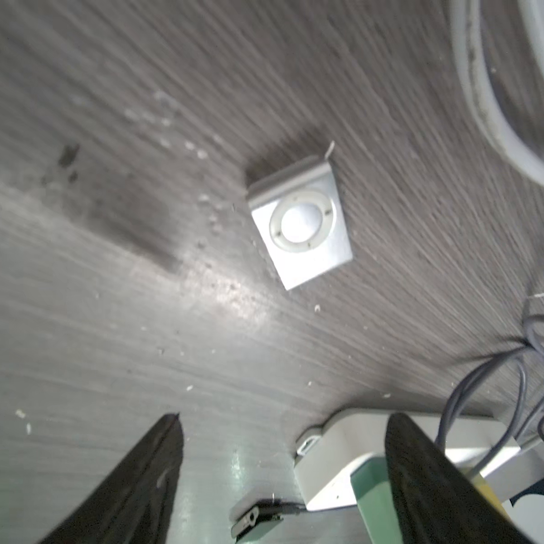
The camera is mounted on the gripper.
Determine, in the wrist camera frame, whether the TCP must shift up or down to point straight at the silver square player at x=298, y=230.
up
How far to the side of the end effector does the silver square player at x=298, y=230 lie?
right 0.7cm
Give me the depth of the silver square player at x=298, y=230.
about 10.1cm
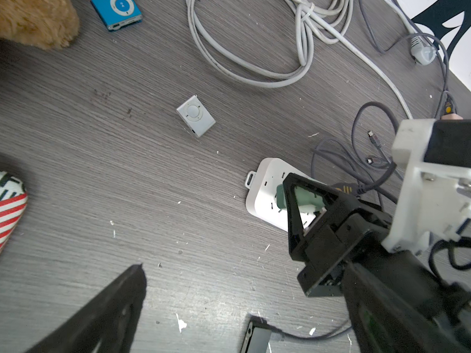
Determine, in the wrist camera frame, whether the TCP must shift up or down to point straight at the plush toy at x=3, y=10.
up
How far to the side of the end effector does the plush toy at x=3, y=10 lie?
left 18.1cm
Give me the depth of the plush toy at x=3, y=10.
about 15.7cm
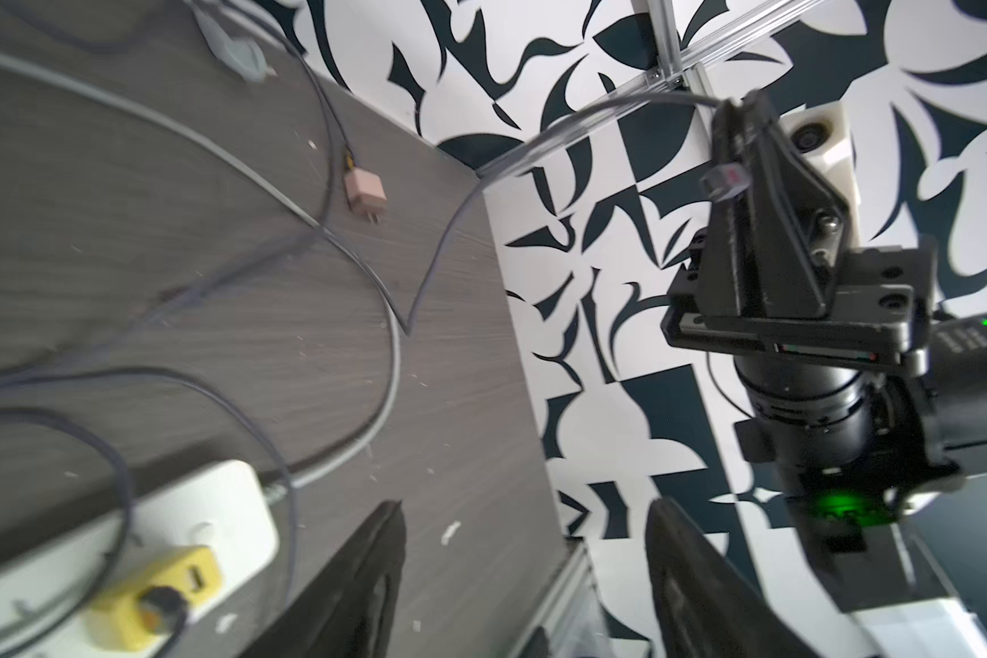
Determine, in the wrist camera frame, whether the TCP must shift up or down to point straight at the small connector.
up
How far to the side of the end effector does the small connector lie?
right 7.6cm
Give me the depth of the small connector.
about 13.9cm
